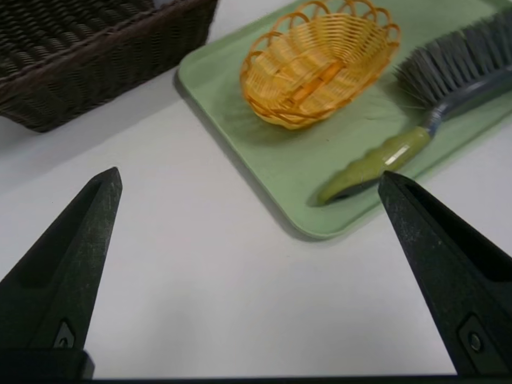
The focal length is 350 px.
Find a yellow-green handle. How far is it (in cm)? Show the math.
Location: (387, 158)
Edge pixels: (319, 201), (427, 132)
Span in the image = √((427 - 319)² + (201 - 132)²) = 128 px
True span ≈ 11.6 cm
Distance from the camera = focal length × true span / span in the image = 350 × 11.6 / 128 = 31.7 cm
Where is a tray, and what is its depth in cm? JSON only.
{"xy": [293, 159], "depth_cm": 34.4}
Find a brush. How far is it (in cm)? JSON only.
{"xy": [480, 61], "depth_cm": 32.5}
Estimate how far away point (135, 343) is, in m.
0.281
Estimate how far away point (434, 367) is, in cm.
25.6
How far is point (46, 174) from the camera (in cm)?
36.2
